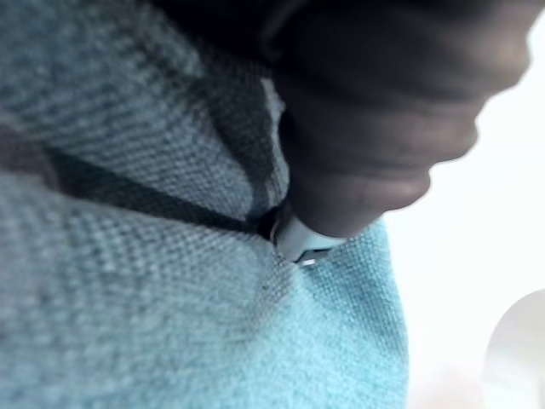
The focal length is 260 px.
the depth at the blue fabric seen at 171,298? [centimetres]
6.7 centimeters

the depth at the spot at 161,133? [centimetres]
7.4 centimeters

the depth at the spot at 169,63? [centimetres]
6.9 centimeters

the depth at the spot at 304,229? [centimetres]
8.8 centimeters

